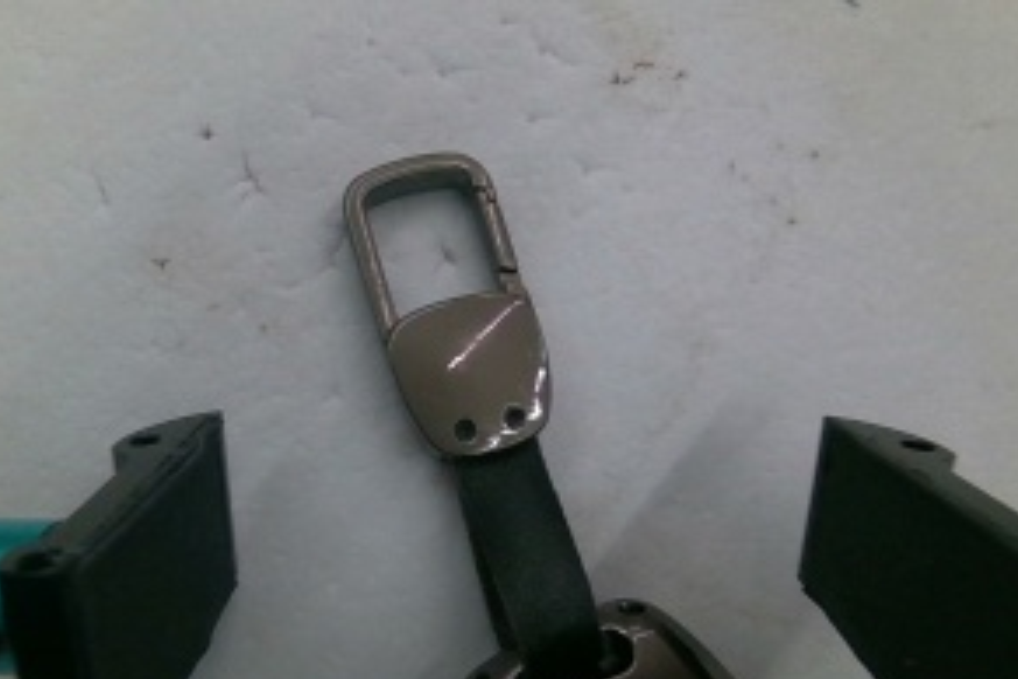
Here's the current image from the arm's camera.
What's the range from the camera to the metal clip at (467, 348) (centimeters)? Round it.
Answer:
10 cm.
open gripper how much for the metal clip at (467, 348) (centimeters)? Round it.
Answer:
2 cm.
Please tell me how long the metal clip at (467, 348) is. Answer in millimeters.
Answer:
42 mm.
